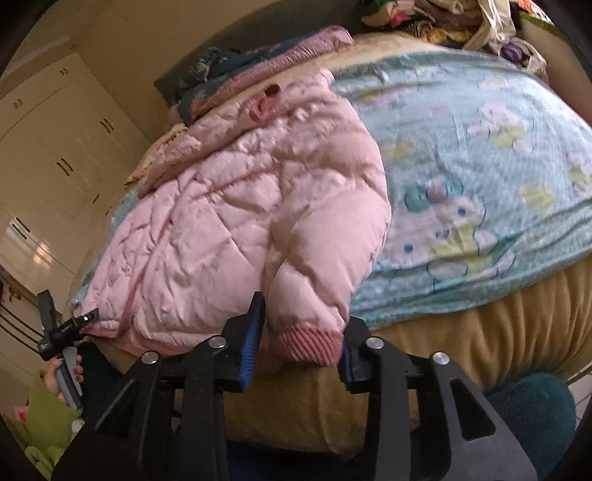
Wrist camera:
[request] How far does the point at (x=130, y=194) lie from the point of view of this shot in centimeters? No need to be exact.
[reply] 74
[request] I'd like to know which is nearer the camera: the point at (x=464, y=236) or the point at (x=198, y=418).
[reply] point at (x=198, y=418)
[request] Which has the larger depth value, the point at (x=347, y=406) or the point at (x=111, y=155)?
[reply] point at (x=111, y=155)
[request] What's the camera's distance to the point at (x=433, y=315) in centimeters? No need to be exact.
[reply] 11
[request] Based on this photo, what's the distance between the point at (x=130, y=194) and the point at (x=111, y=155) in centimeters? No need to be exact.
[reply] 194
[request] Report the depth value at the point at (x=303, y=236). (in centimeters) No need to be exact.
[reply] 11
